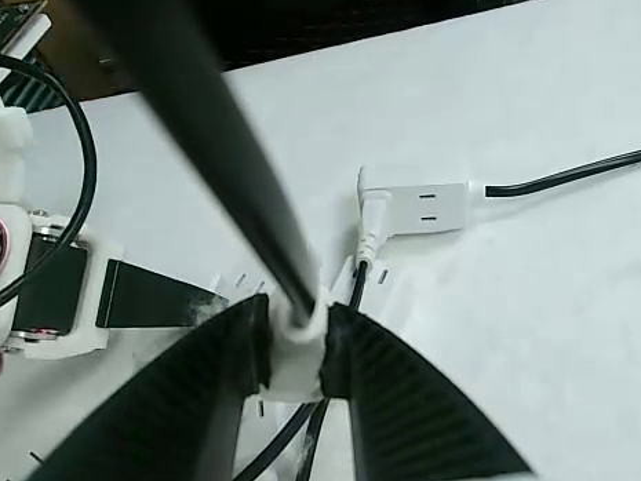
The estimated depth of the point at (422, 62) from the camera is 15.0 inches.
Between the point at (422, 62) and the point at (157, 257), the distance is 7.7 inches.
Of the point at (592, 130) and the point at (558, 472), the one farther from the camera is the point at (592, 130).
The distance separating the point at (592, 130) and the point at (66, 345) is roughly 10.0 inches.
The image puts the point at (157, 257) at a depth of 13.2 inches.
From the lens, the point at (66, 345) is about 8.8 inches away.
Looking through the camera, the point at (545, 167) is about 11.8 inches away.
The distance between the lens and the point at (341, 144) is 13.9 inches.
